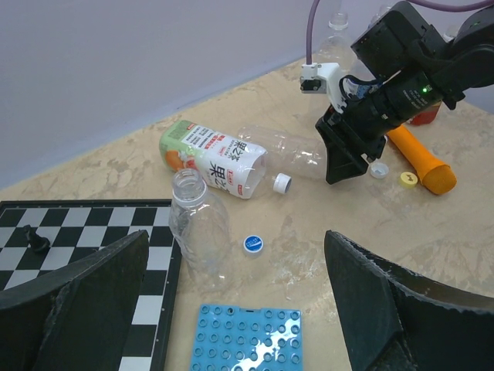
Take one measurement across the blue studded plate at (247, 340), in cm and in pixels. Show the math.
True size ≈ 12.7 cm
Edge pixels: (194, 337), (302, 337)
Apparent size = 302 − 194 = 108 px
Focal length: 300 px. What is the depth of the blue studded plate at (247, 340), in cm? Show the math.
Depth = focal length × true size / apparent size = 300 × 12.7 / 108 = 35.3 cm
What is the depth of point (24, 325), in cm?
6.7
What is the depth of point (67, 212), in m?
0.47
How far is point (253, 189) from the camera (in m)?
0.50
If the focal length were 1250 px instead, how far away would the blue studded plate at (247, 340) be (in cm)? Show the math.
Depth = focal length × true size / apparent size = 1250 × 12.7 / 108 = 147.0 cm
